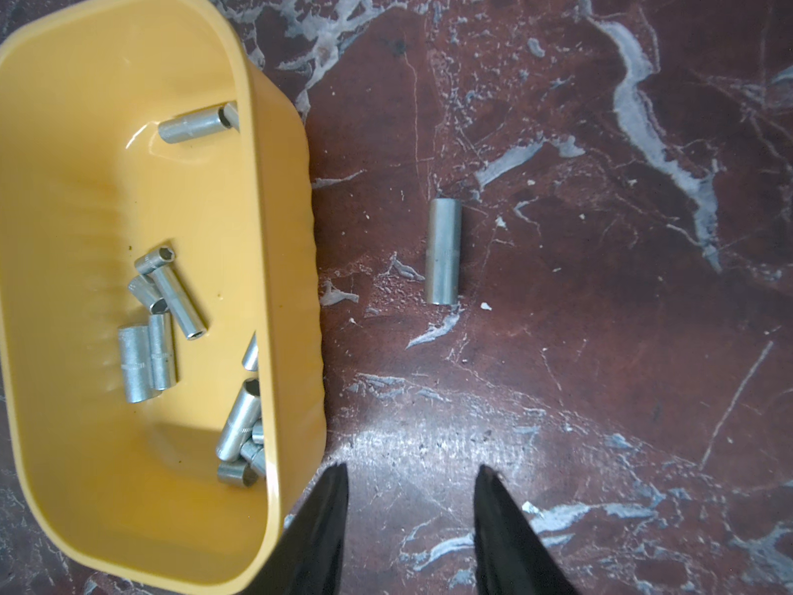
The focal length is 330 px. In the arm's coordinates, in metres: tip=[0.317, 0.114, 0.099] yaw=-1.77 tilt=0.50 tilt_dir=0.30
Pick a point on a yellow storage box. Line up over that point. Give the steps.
Yellow storage box: pixel (15, 154)
Going straight down, the gripper lands at: (450, 388)
Offset right in the picture ~ -0.222 m
Offset up in the picture ~ 0.115 m
Picture right, in the arm's axes = (cos(yaw), sin(yaw)) = (cos(-1.77), sin(-1.77)) = (-0.198, -0.980)
Picture up, in the arm's axes = (-sin(yaw), cos(yaw)) = (0.980, -0.198)
Move = offset right * picture right + offset up * picture up = -0.222 * (-0.198, -0.980) + 0.115 * (0.980, -0.198) = (0.157, 0.195) m
New position = tip + move = (0.317, 0.114) + (0.157, 0.195) = (0.474, 0.309) m
Length of the move = sqrt(0.157**2 + 0.195**2) = 0.250 m
Lined up to begin with (within 0.02 m)? 0.250 >= 0.02, so no
